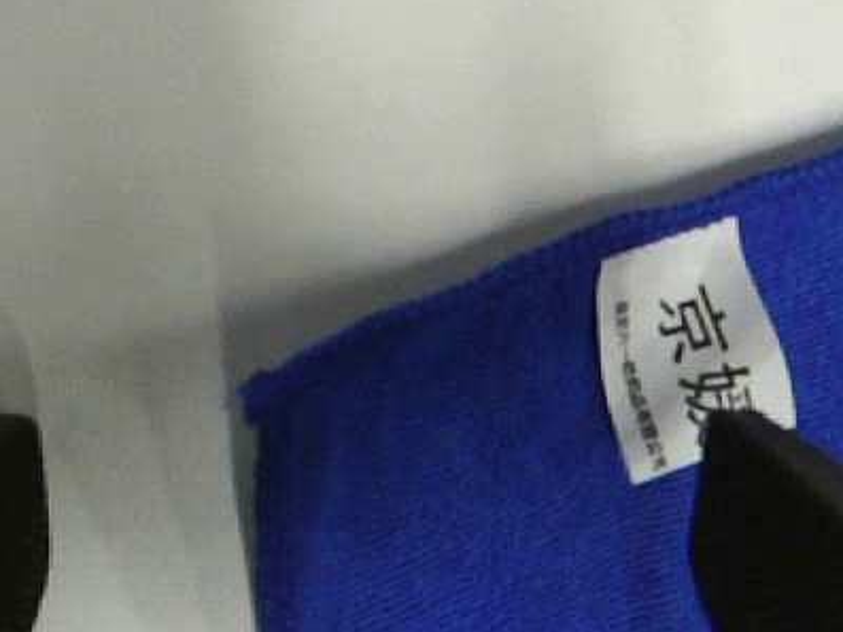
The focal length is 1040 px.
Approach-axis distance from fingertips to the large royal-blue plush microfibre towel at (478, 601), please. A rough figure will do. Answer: 0.02m
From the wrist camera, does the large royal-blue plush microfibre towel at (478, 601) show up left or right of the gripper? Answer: right
